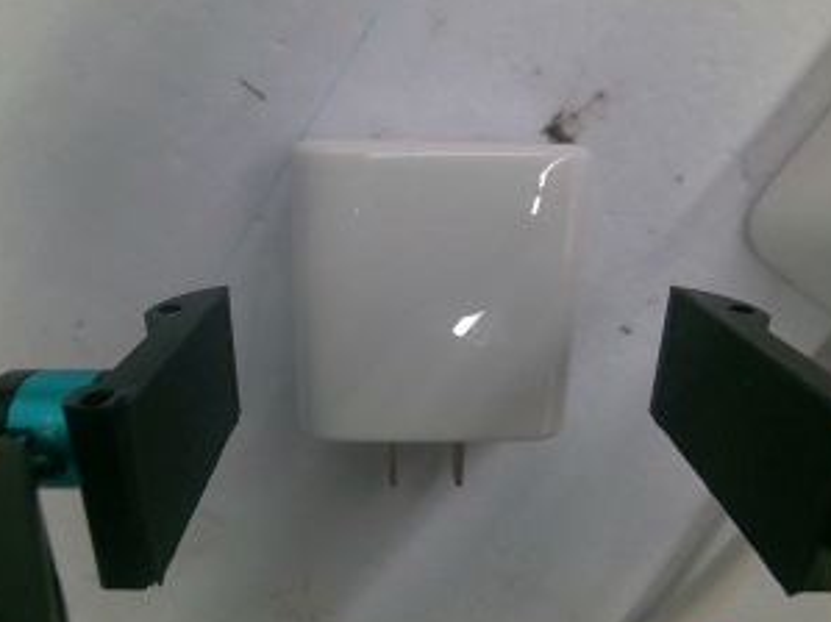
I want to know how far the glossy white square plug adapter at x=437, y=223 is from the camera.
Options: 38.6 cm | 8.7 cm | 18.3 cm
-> 8.7 cm
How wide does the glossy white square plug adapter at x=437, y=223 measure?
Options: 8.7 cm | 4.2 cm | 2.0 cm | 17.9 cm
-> 4.2 cm
